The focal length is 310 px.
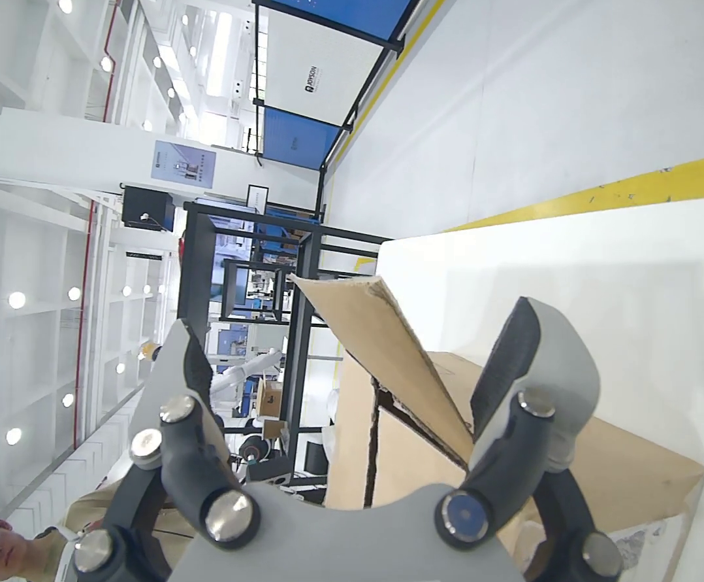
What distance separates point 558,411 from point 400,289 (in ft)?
2.057

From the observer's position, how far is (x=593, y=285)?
25.9 centimetres

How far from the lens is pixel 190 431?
0.072m

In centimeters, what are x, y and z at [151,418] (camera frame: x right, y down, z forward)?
(-4.9, 3.2, 8.0)

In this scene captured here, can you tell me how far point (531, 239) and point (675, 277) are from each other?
0.492 feet

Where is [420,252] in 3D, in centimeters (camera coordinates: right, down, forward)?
(13.5, -7.0, 60.6)

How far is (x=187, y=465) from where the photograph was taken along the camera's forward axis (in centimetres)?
6.6

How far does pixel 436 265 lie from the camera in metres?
0.543

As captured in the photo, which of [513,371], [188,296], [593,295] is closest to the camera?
[513,371]

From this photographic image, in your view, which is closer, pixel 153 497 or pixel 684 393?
pixel 153 497

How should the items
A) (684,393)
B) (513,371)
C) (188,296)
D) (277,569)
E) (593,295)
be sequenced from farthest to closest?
1. (188,296)
2. (593,295)
3. (684,393)
4. (513,371)
5. (277,569)

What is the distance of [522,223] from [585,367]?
1.078 feet

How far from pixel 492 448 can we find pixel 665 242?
0.819 feet

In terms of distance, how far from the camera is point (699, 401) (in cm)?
17.9

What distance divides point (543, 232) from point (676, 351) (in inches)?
6.45

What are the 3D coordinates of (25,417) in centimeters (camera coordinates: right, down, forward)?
(-463.7, 179.7, 440.1)

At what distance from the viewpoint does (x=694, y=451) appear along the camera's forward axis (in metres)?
0.179

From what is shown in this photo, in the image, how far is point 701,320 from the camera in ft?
0.594

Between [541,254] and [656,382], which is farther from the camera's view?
[541,254]

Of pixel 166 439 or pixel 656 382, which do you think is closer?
pixel 166 439

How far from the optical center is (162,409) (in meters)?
0.076

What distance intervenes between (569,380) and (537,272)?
294mm

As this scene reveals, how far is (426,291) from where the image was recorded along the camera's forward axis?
570 mm
